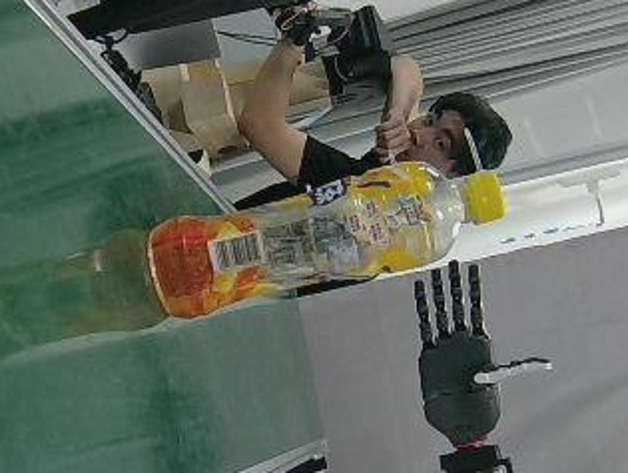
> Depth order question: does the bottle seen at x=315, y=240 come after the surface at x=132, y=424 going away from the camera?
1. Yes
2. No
1. Yes
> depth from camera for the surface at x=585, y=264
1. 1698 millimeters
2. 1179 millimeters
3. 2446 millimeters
1. 1698 millimeters
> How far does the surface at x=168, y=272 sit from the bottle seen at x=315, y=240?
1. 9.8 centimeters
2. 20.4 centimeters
1. 9.8 centimeters
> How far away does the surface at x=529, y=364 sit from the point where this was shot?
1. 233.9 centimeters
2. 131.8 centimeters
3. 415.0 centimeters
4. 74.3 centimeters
2. 131.8 centimeters
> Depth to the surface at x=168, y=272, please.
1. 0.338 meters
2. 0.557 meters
2. 0.557 meters
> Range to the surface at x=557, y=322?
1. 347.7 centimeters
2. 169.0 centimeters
2. 169.0 centimeters
